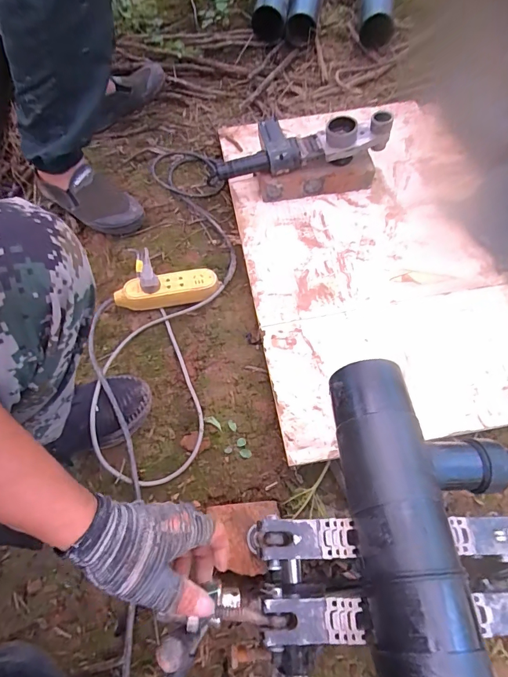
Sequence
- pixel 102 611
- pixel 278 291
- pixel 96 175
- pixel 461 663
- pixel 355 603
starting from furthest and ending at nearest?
pixel 96 175, pixel 278 291, pixel 102 611, pixel 355 603, pixel 461 663

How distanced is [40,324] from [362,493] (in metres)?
0.330

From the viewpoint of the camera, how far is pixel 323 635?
352mm

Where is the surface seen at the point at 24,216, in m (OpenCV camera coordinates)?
(-0.184, -0.098, 0.319)

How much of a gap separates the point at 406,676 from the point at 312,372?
42.4cm

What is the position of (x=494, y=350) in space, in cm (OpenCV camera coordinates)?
(41.4, 2.1, 68.2)

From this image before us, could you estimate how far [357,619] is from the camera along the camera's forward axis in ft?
1.202

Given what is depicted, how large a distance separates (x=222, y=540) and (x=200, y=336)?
424mm

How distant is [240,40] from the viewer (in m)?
1.170

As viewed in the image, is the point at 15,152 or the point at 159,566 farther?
the point at 15,152

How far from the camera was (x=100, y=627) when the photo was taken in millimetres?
580

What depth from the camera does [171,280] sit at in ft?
2.473

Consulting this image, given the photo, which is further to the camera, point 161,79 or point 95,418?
point 161,79

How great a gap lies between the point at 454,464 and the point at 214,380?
415 millimetres

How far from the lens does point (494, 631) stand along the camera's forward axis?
0.373m

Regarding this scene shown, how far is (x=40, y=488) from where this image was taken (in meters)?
0.301

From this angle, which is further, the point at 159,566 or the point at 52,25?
the point at 52,25

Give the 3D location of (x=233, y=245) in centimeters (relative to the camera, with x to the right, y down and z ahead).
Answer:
(-4.2, -19.8, 84.7)

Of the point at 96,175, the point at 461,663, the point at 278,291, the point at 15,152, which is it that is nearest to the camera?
the point at 461,663

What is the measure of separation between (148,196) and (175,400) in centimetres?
47.4

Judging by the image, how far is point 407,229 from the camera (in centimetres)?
80.7

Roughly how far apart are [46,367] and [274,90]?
1034 millimetres

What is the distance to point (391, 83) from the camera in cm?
108.9
